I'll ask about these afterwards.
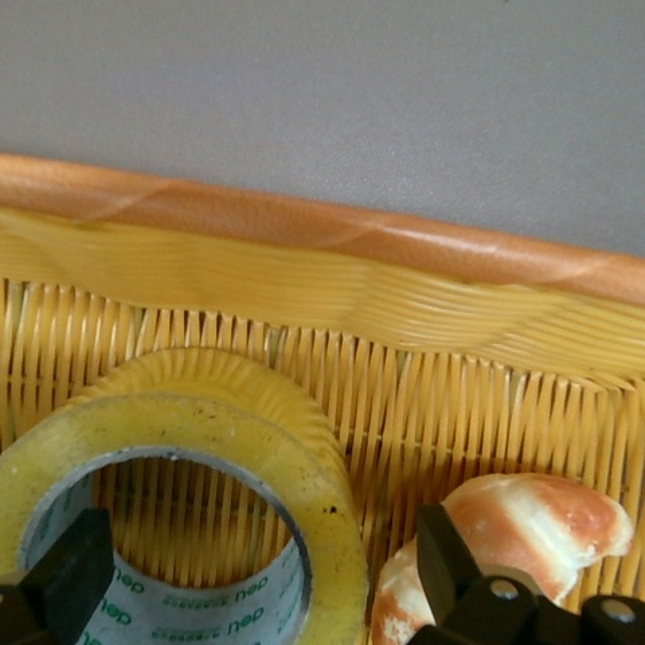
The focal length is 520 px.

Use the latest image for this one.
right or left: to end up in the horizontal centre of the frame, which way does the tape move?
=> Right.
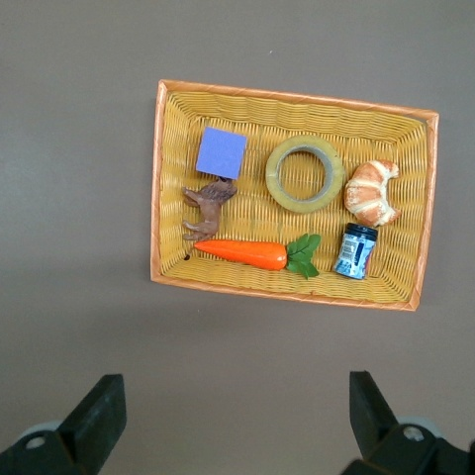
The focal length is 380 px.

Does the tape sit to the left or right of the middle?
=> Right.
